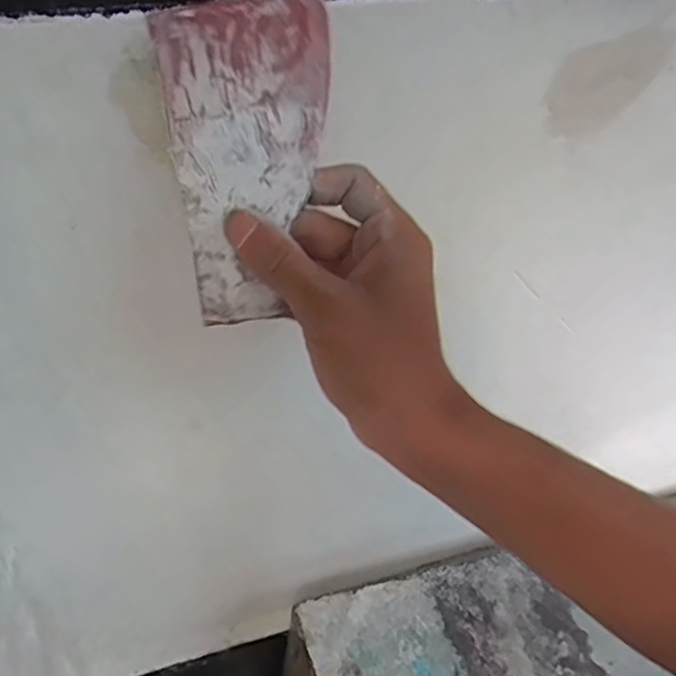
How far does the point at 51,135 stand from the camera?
0.918 feet

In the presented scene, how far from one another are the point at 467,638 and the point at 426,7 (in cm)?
64.0

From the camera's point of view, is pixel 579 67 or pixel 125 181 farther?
pixel 579 67

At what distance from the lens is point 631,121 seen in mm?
382

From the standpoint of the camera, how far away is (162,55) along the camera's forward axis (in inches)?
9.77

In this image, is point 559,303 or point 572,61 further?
point 559,303

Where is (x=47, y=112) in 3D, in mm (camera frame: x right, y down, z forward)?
(-130, -101, 273)

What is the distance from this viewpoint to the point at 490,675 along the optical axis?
26.39 inches

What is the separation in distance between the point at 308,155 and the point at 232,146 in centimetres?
3.2

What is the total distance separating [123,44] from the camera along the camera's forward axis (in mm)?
264

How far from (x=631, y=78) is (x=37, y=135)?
1.061ft

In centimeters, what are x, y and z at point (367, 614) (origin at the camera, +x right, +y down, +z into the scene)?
(3.2, 30.9, 70.1)

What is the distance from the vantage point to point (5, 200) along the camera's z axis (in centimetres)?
29.6

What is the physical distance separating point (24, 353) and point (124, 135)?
16.1cm

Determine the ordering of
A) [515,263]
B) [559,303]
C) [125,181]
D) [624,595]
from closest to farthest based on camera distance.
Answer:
[624,595] → [125,181] → [515,263] → [559,303]

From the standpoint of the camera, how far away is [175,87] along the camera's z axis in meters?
0.25

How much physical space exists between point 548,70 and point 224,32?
0.18 metres

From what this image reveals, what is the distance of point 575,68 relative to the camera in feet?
1.12

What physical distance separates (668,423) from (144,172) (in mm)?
696

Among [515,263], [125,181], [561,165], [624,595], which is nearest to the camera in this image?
[624,595]

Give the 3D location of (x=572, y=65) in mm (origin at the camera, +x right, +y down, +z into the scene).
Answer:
(128, -150, 339)

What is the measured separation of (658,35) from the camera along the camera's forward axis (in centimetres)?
34.3
